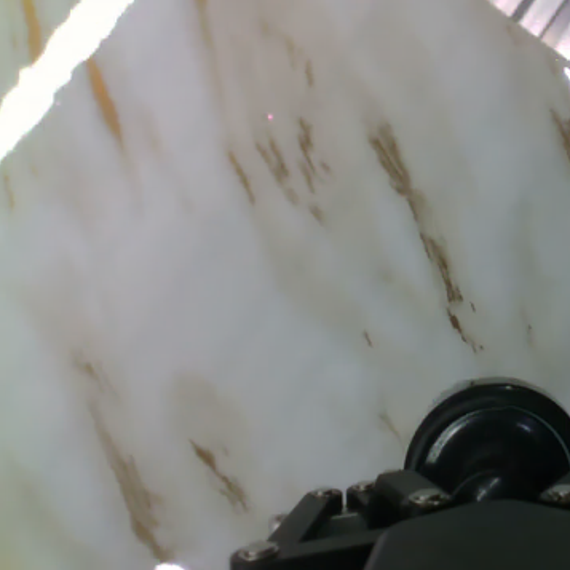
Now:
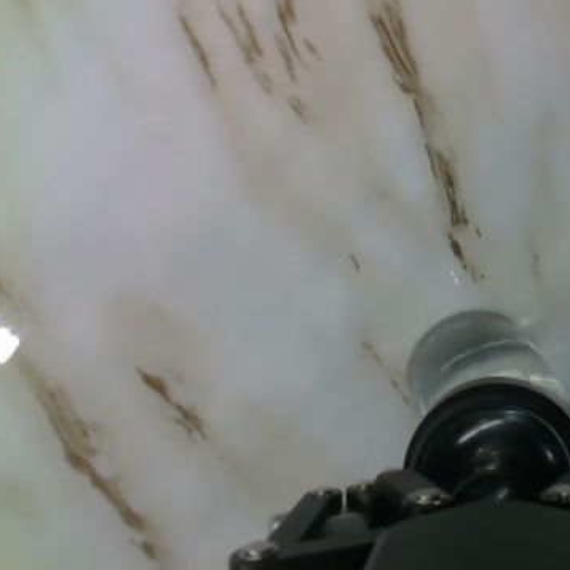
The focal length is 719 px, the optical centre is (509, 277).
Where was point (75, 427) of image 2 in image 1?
[142, 498]
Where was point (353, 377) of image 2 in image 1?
[373, 448]
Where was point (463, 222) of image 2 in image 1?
[459, 299]
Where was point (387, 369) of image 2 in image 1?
[402, 439]
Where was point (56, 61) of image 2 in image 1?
[143, 195]
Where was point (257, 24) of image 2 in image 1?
[284, 153]
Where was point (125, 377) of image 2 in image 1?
[181, 450]
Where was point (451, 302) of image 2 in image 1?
[455, 373]
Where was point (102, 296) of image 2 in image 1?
[167, 376]
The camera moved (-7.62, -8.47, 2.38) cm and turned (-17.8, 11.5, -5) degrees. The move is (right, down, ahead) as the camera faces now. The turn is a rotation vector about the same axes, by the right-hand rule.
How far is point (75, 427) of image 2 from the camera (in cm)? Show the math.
Match in image 1: (142, 498)
Lens distortion: small
With the camera's turn undone = (142, 498) rotated by (17.8, -11.5, 5) degrees = (-53, 239)
Parallax in y = 239 − 427 = -188 px
Pixels from centre = 239 − 277 = -38 px
Depth = (focal length × move down − pixels from centre × move ahead) ÷ parallax = (719 × (-8.47) − (-38) × 2.38) ÷ (-188) = (-6089.93 − (-90.44)) ÷ (-188) = -5999.49 ÷ (-188) = 31.9 cm
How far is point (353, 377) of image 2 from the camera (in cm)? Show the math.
Match in image 1: (373, 448)
Lens distortion: small
With the camera's turn undone = (373, 448) rotated by (17.8, -11.5, 5) degrees = (214, 205)
Parallax in y = 205 − 377 = -172 px
Pixels from centre = 205 − 277 = -72 px
Depth = (focal length × move down − pixels from centre × move ahead) ÷ parallax = (719 × (-8.47) − (-72) × 2.38) ÷ (-172) = (-6089.93 − (-171.36)) ÷ (-172) = -5918.57 ÷ (-172) = 34.4 cm
